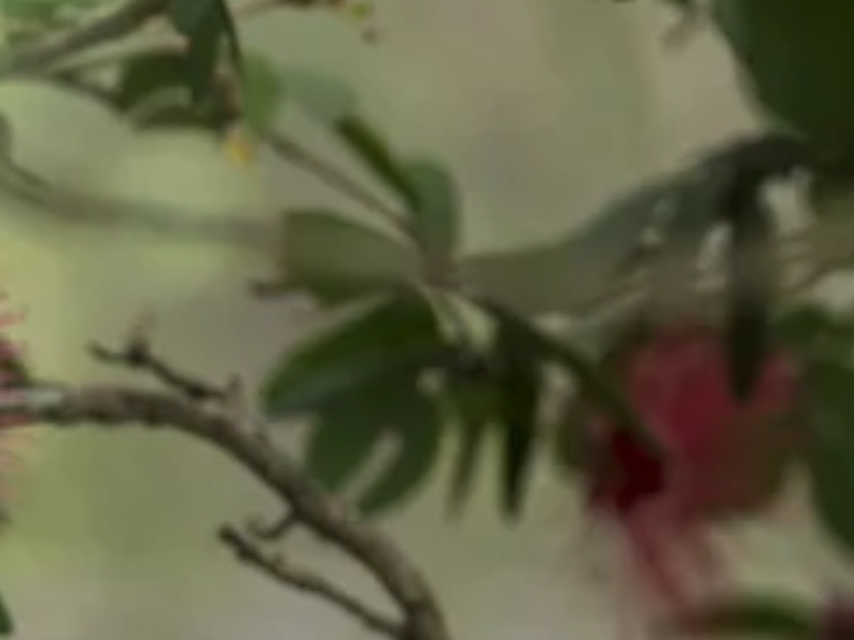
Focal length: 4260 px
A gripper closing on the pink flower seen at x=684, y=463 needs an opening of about 5cm.
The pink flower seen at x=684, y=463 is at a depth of 67cm.
